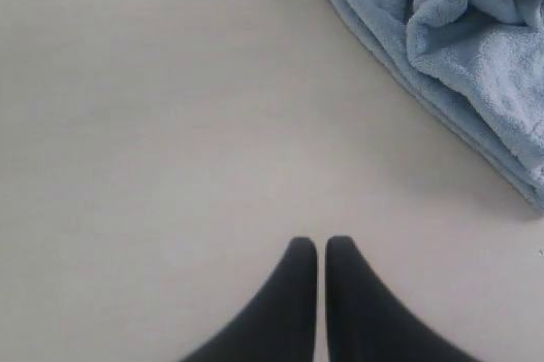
Where does the towel near (507, 70) sit, left or right, with respect to the gripper? -> Right.
would 380 mm of forward travel leave the gripper short of the towel near (507, 70)
Reply YES or NO. -> NO.
